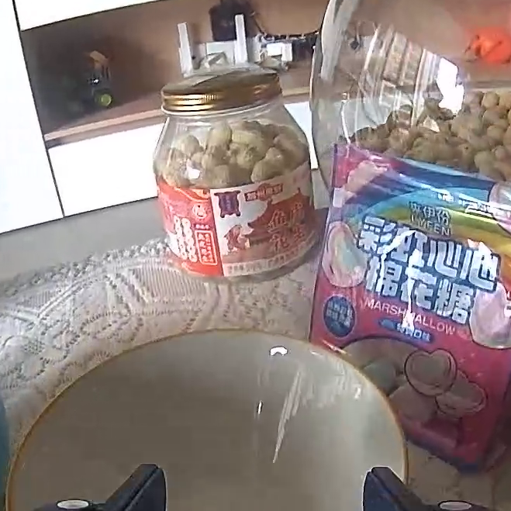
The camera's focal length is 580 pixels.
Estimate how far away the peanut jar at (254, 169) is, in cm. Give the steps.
Actual size ≈ 11.3 cm
Edge pixels: (155, 180), (309, 164)
Apparent size = √((309 − 155)² + (180 − 164)²) = 155 px
Depth = focal length × actual size / apparent size = 580 × 11.3 / 155 = 42.3 cm
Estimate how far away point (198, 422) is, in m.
0.276
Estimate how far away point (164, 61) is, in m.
1.660
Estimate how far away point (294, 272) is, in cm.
43.7
